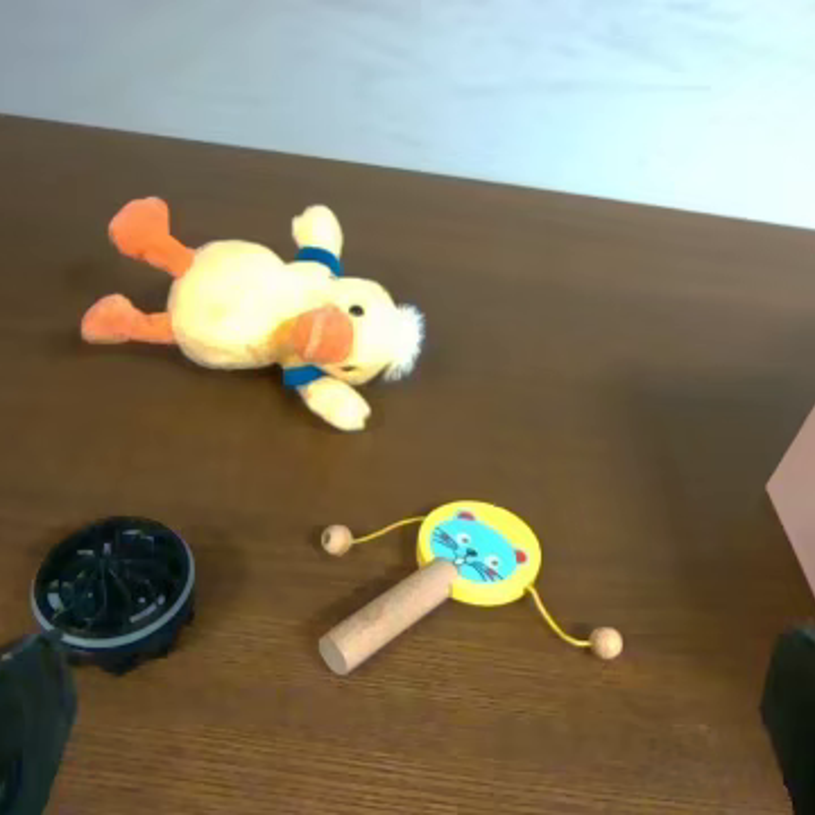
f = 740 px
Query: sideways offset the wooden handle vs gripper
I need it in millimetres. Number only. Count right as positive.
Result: -17
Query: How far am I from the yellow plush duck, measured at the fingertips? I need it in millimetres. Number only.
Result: 264
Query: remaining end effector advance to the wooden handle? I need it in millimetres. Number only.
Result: 122
